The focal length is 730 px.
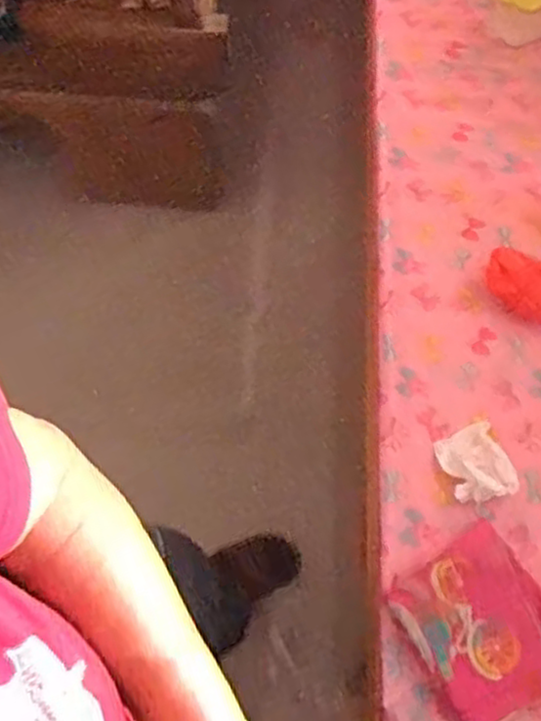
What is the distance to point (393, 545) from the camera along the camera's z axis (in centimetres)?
77.5

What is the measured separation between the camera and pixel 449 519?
795mm

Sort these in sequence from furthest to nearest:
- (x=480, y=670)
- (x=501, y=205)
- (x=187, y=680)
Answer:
1. (x=501, y=205)
2. (x=480, y=670)
3. (x=187, y=680)

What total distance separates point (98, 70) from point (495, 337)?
71.6 centimetres

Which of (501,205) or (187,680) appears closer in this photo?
(187,680)

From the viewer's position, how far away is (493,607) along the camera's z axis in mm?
748

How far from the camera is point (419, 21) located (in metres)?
1.037

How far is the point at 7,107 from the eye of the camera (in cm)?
115.0

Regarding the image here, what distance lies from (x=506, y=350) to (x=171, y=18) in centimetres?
66.1

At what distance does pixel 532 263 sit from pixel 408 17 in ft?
1.567

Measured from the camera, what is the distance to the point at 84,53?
108.2 cm

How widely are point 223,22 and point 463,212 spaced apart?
1.459ft

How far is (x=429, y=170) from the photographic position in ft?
3.126

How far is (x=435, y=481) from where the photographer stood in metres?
0.812

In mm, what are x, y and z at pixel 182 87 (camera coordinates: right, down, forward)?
(-134, -417, 1072)

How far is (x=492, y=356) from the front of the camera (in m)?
0.841

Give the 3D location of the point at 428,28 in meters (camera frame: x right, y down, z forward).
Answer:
(0.241, -0.509, 1.031)

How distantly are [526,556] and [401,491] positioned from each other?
0.461 feet

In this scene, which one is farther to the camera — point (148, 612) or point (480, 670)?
point (480, 670)

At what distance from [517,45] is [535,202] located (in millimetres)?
277

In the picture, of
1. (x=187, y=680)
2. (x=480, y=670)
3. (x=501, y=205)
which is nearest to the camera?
(x=187, y=680)

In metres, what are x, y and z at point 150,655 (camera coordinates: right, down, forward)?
(-0.052, 0.130, 0.377)

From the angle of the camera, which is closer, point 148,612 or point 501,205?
point 148,612
